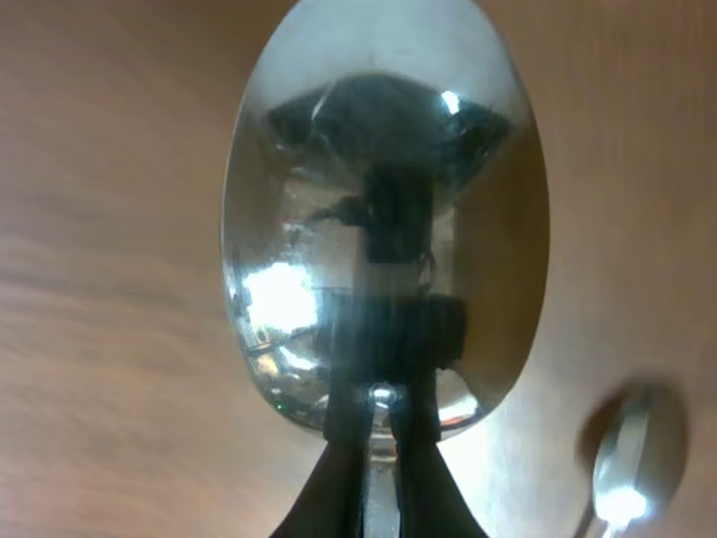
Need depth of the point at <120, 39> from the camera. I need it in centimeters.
approximately 14.5 centimeters
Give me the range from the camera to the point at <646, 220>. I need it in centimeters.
approximately 17.0 centimeters
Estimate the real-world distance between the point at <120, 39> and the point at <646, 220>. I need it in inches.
approximately 7.2 inches
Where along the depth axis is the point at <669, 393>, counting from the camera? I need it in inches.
approximately 7.7 inches
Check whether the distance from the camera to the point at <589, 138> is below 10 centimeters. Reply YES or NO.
NO
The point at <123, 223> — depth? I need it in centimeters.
approximately 16.3 centimeters
